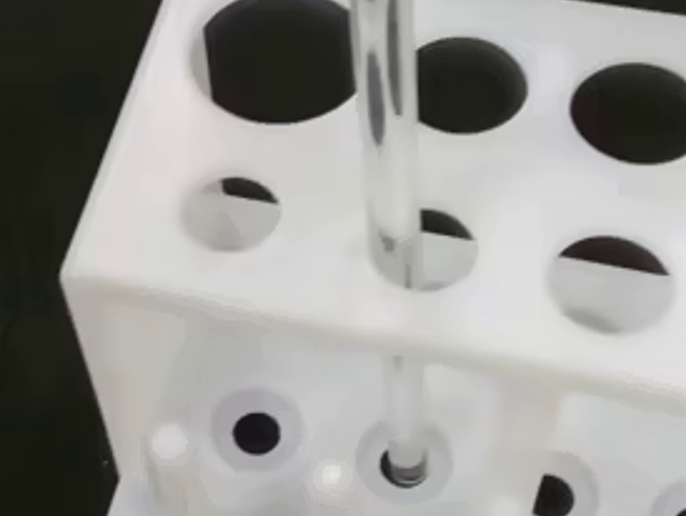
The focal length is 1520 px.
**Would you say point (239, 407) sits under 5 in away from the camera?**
no

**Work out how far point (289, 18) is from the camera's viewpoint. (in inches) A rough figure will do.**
15 in

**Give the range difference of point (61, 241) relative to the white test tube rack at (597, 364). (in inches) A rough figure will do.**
4 in

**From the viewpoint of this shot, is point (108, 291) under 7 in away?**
no

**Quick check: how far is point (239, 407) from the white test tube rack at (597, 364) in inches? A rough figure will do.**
4 in

